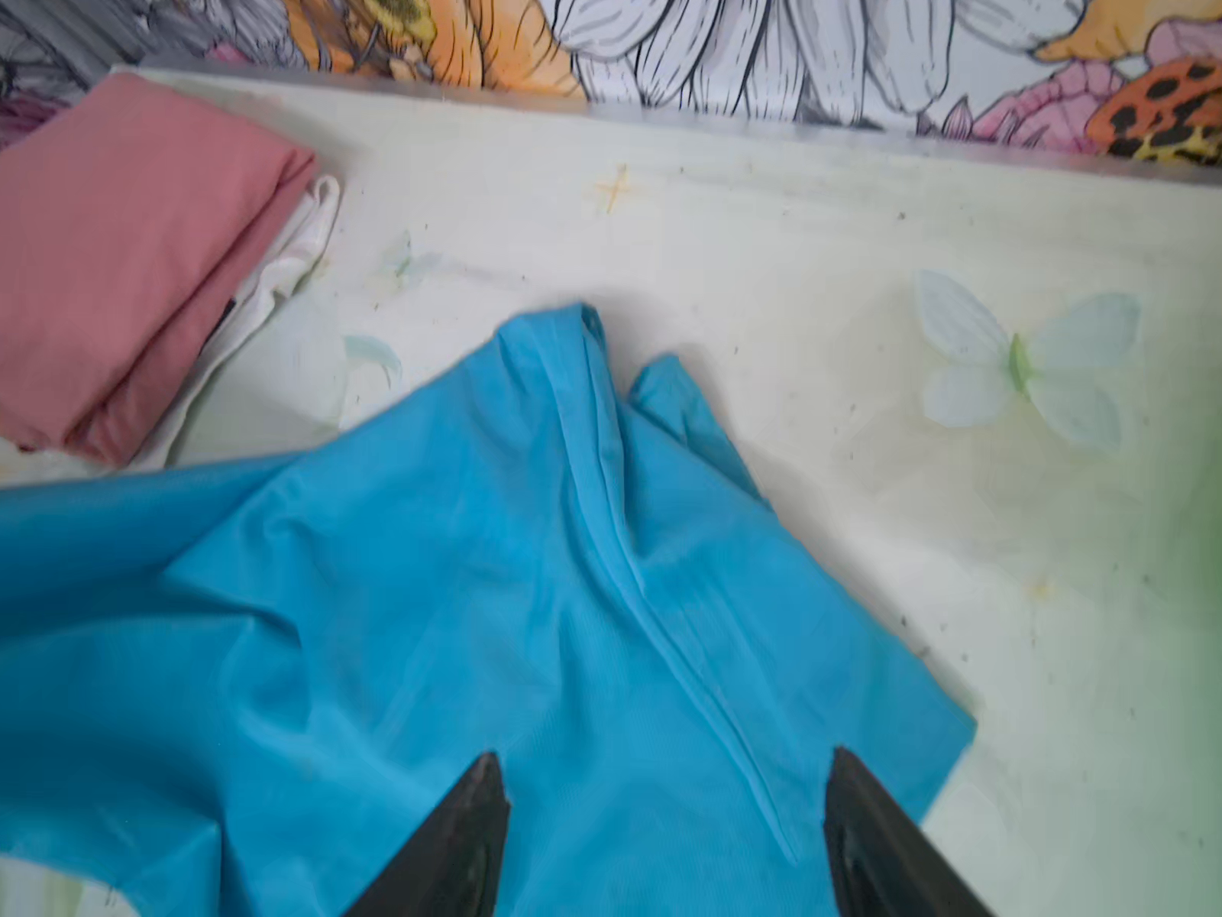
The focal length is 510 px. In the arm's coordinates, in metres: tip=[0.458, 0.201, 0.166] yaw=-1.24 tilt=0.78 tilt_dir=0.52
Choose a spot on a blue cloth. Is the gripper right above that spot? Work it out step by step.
Blue cloth: at (244, 647)
Going straight down, the gripper lands at: (726, 701)
Error right in the image ≈ -0.247 m
Error up in the image ≈ 0.020 m
Image right, in the arm's axes = (cos(yaw), sin(yaw)) = (cos(-1.24), sin(-1.24)) = (0.325, -0.946)
Image up, in the arm's axes = (-sin(yaw), cos(yaw)) = (0.946, 0.325)
Move = error right × image right + error up × image up = -0.247 × (0.325, -0.946) + 0.020 × (0.946, 0.325) = (-0.061, 0.240) m
Goal = tip + move = (0.458, 0.201) + (-0.061, 0.240) = (0.397, 0.441) m
Length of the move = √((-0.061)² + 0.240²) = 0.248 m
Lined up (within 0.02 m)? 0.248 ≥ 0.02, so no
